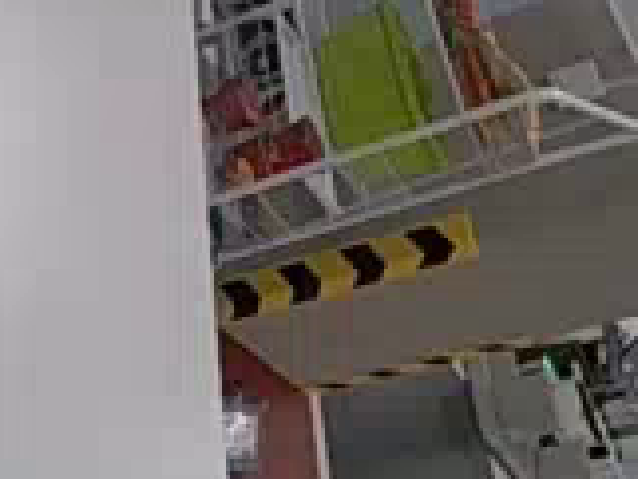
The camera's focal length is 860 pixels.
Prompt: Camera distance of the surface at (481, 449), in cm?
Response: 692

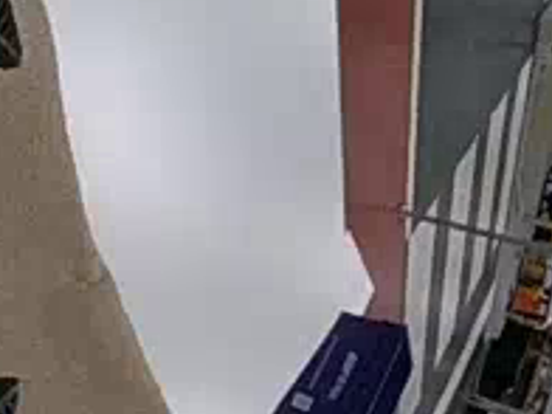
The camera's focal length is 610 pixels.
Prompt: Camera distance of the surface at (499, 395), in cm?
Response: 896

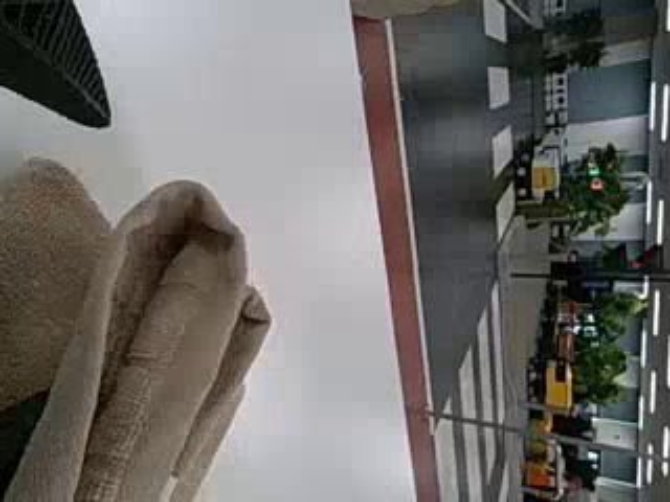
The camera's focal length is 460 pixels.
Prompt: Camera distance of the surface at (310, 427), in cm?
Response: 47

